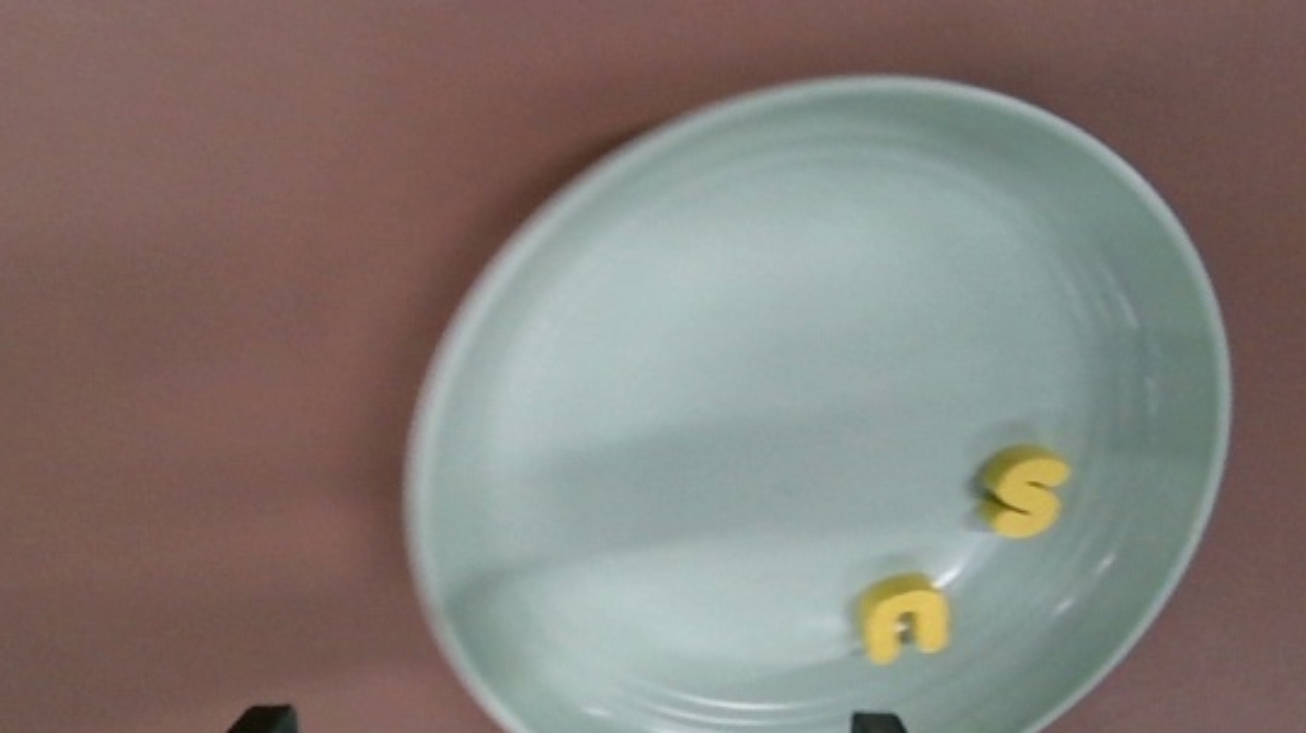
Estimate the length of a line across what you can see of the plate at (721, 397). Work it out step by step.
Actual span ≈ 19.4 cm
Edges: (414, 565), (1220, 325)
Apparent span = √((1220 - 414)² + (565 - 325)²) = 841 px
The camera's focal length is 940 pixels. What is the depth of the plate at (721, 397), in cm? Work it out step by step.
Depth = focal length · actual span / apparent span = 940 · 19.4 / 841 = 21.7 cm
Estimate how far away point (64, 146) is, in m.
0.195
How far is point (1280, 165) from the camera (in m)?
0.230
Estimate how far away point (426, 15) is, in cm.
19.4
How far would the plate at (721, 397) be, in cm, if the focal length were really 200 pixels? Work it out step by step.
Depth = focal length · actual span / apparent span = 200 · 19.4 / 841 = 4.6 cm
